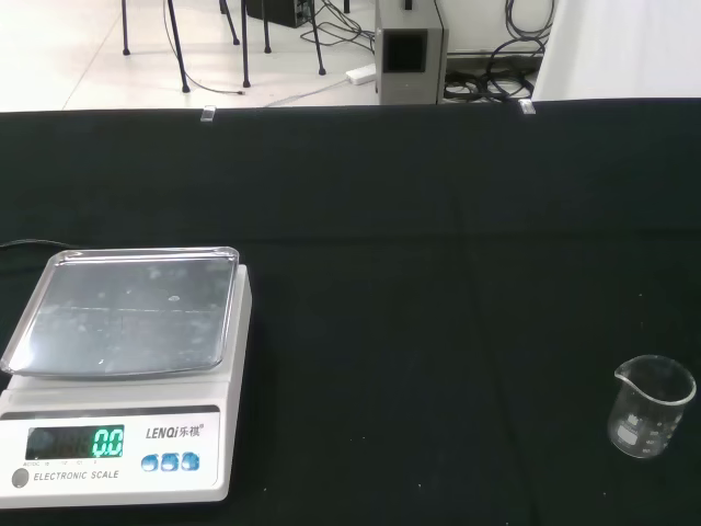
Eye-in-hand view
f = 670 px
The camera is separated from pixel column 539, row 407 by 0.612 meters.
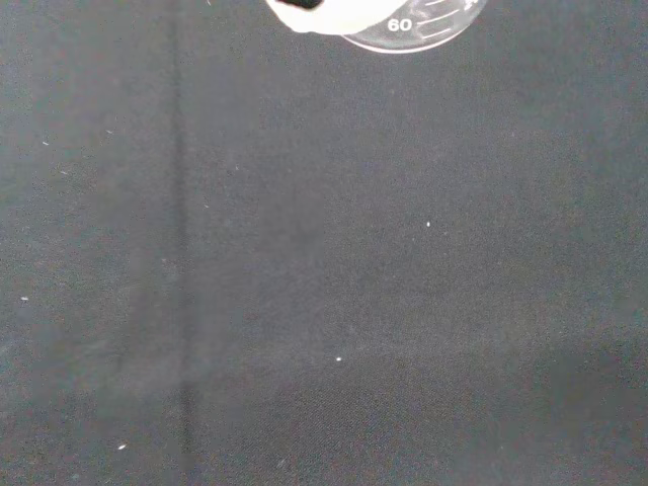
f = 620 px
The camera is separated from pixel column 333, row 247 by 0.269 meters.
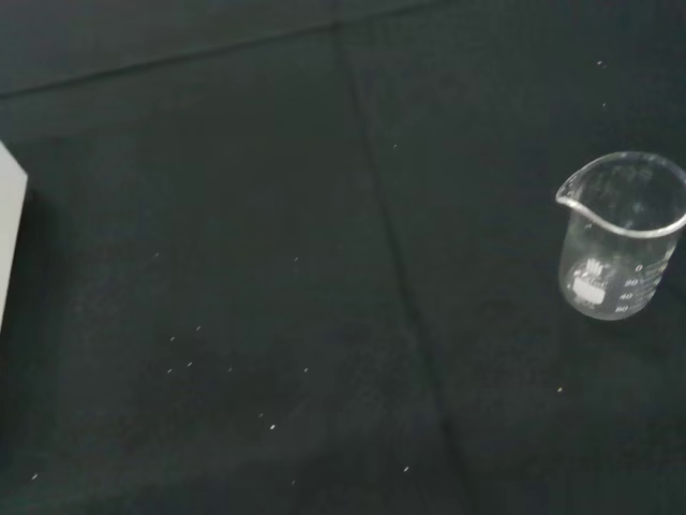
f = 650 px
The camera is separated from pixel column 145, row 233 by 0.434 meters.
